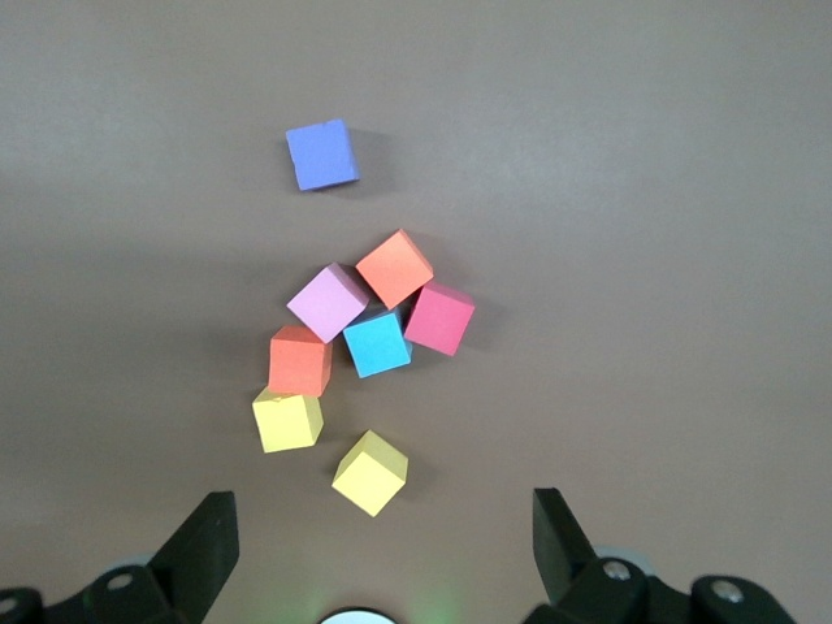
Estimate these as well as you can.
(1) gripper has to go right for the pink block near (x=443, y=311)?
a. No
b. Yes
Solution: b
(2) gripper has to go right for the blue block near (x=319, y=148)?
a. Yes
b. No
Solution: b
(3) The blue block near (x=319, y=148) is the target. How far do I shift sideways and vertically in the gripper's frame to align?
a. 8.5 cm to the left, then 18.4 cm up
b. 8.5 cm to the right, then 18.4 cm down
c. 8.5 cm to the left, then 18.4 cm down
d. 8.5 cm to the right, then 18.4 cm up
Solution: a
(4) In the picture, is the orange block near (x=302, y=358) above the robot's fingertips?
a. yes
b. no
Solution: a
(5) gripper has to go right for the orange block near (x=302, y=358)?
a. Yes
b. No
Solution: b
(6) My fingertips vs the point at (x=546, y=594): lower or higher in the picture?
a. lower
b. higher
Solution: b
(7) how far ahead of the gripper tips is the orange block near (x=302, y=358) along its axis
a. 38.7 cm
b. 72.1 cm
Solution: a
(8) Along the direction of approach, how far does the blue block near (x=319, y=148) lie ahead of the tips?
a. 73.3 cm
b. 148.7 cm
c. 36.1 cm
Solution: c
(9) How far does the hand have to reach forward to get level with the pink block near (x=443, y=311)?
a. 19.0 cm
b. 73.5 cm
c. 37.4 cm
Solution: c
